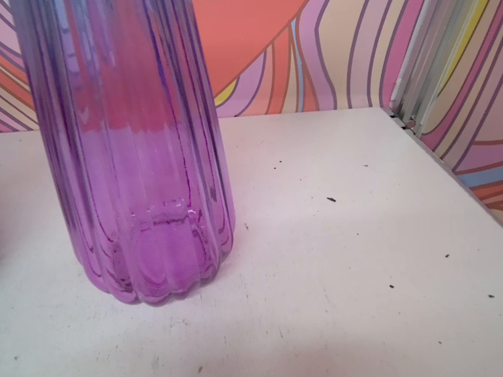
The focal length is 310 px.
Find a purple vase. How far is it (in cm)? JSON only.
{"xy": [104, 15], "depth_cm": 11.7}
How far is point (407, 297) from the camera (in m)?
0.201
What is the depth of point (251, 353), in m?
0.177
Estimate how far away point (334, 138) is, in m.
0.338
